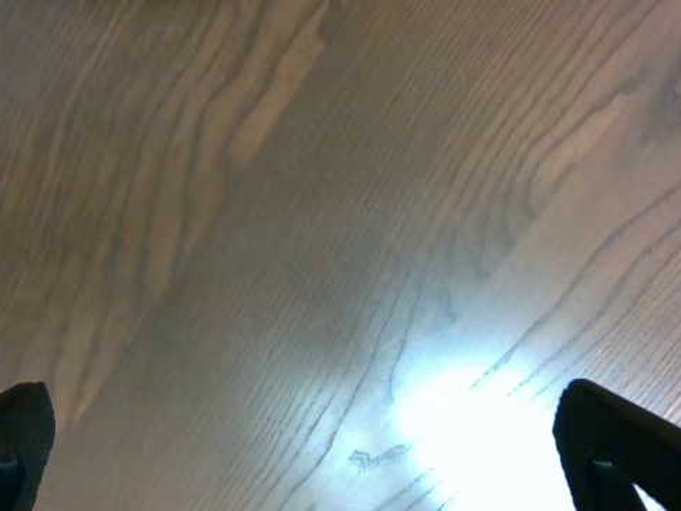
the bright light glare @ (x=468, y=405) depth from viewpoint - 34.2 cm.
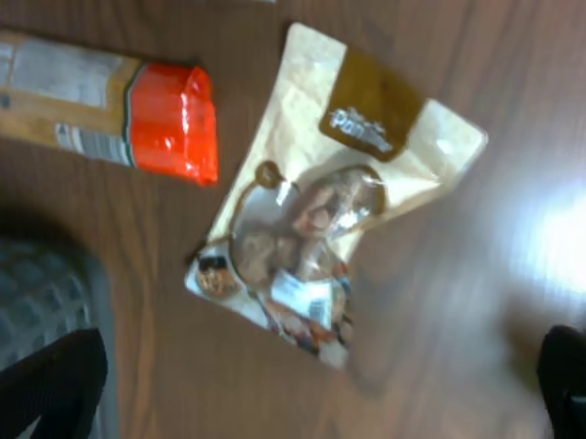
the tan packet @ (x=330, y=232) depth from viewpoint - 29.2 cm.
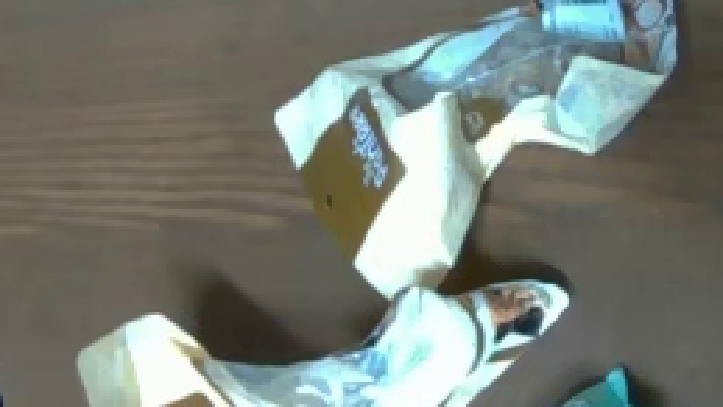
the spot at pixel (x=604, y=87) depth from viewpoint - 40.0 cm.
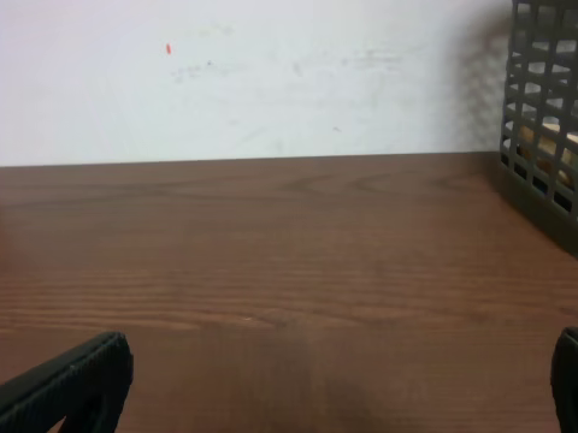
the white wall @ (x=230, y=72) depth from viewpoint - 56.1 cm.
